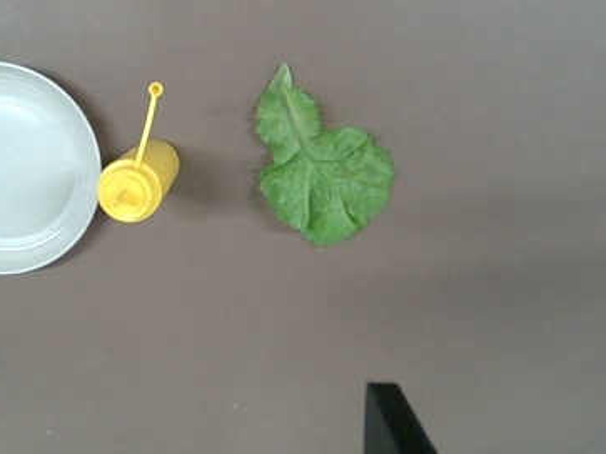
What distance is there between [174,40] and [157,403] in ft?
1.181

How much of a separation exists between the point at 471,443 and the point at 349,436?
0.124 meters

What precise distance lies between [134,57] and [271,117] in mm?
138

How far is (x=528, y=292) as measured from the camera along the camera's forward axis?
0.666m

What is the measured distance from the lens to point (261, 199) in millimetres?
617

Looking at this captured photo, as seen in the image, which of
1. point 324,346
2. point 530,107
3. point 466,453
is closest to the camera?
point 530,107

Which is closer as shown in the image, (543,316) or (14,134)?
(14,134)

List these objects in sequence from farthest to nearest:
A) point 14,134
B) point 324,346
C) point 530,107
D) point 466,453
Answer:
point 466,453
point 324,346
point 530,107
point 14,134

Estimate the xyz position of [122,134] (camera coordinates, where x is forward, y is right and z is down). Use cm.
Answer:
(58.8, -16.9, -8.7)

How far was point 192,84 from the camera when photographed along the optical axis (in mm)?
583

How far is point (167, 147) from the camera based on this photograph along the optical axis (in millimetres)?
567

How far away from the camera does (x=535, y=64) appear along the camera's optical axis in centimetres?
61.0

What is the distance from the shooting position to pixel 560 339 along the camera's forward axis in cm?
68.1

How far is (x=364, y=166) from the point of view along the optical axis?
2.005 ft

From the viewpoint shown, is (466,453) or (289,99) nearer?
(289,99)

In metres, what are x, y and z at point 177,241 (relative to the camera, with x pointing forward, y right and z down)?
(0.619, -0.121, 0.013)

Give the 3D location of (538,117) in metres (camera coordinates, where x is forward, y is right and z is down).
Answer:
(0.623, 0.218, -0.103)

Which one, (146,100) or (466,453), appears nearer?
(146,100)

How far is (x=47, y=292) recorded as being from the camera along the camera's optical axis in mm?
619

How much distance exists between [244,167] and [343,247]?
12.3cm

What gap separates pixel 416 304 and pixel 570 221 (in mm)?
166

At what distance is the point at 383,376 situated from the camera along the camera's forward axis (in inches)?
26.52

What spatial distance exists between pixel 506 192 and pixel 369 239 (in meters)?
0.136
